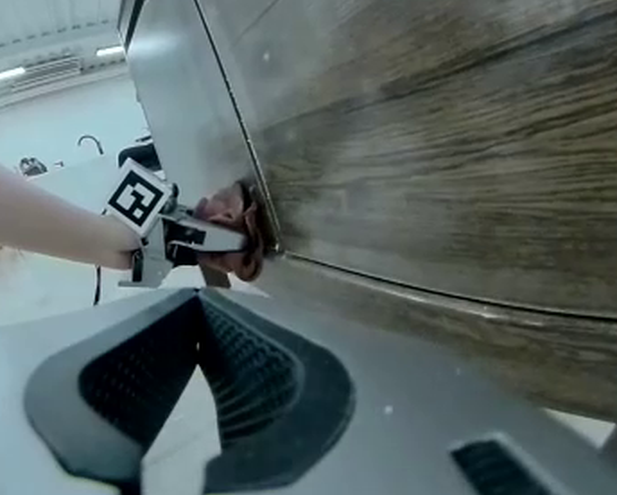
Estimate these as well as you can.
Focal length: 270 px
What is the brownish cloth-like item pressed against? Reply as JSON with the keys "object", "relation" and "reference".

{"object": "brownish cloth-like item", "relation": "against", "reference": "wood-grain piece of furniture"}

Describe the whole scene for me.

A gripper with dark, textured finger pads is in the foreground, facing a large wood-grain surface with seams in it. On the left, an arm reaches in with another gripping device that carries a black-and-white marker and holds a crumpled brownish cloth-like item against the furniture. Behind is a bright, pale room with ceiling lights and a curved faucet.

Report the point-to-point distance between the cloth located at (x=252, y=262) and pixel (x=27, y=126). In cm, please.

504

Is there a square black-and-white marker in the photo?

Yes, there is one.

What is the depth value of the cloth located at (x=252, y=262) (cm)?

37

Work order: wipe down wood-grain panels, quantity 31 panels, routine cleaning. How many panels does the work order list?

31 panels

